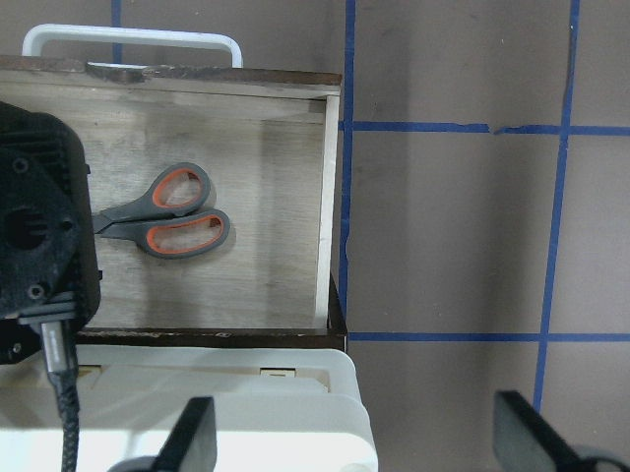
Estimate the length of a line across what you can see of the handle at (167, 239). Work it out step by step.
Actual size: about 3.2 cm
Opposite edges: (164, 220), (170, 258)
Size in pixels = sqrt((170 - 164)^2 + (258 - 220)^2) = 38 px
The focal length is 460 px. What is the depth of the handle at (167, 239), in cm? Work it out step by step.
Depth = focal length * actual size / size in pixels = 460 * 3.2 / 38 = 38.7 cm
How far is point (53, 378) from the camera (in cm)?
20.0
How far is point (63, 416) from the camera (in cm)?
20.8
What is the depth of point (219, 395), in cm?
25.4
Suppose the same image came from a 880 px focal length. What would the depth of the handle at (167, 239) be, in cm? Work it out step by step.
Depth = focal length * actual size / size in pixels = 880 * 3.2 / 38 = 74.1 cm
